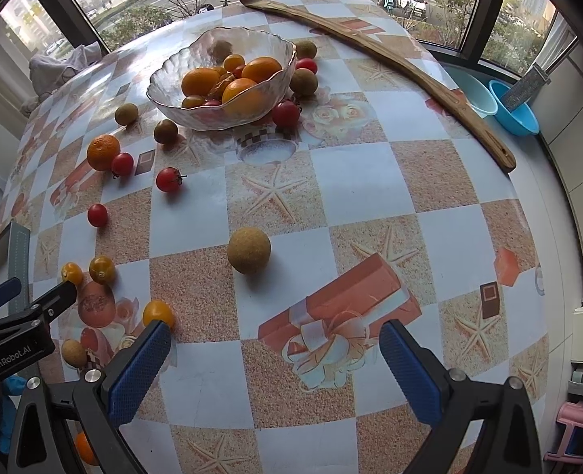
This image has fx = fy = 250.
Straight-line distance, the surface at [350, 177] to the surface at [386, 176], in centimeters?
2.8 centimeters
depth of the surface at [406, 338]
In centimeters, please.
8.7 centimeters
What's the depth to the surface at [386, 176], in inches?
6.7 inches
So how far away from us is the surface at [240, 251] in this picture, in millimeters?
137 millimeters
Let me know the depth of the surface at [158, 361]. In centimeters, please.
8.6 centimeters
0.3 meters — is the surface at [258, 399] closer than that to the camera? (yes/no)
Yes
